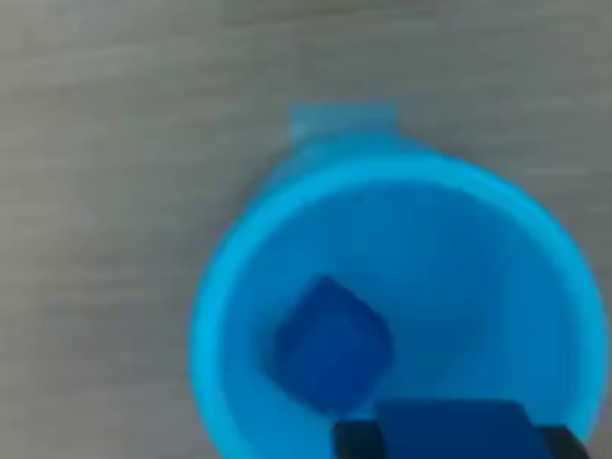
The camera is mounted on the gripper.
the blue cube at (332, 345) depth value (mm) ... 268
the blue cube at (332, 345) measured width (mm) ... 33
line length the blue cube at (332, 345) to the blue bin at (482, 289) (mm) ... 50
